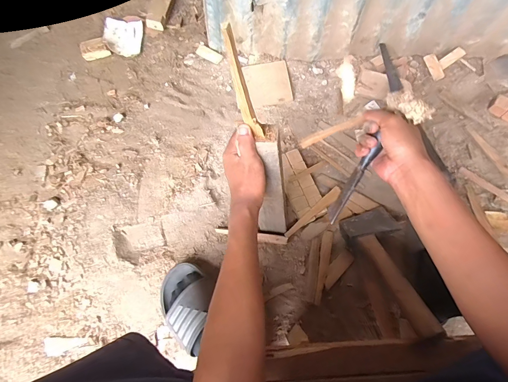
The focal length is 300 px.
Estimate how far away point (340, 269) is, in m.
0.604
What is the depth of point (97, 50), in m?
0.774
